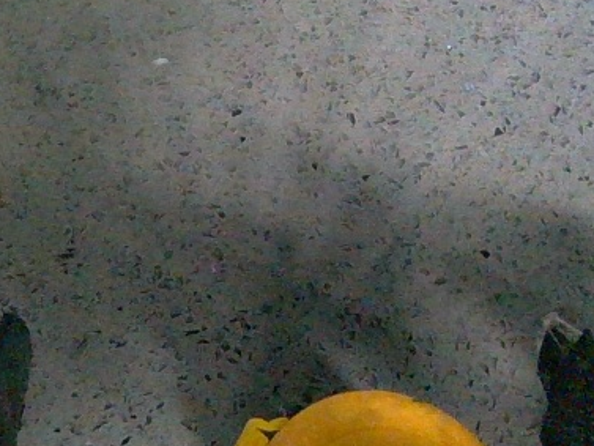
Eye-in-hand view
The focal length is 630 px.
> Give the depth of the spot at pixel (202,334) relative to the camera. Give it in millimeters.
roughly 162 mm
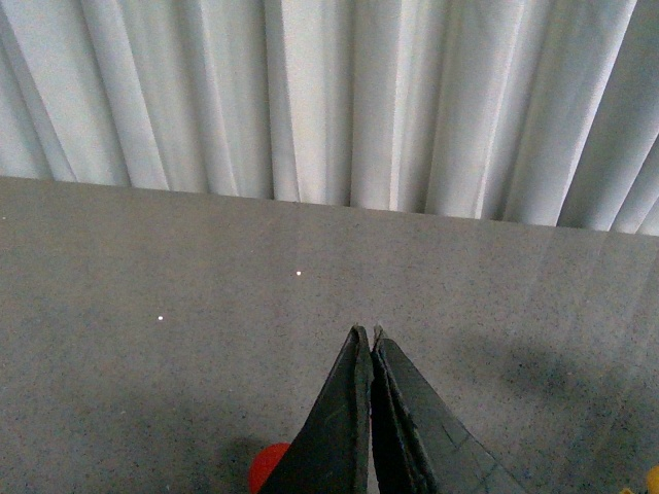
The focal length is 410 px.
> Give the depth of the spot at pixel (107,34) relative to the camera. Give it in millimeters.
roughly 576 mm
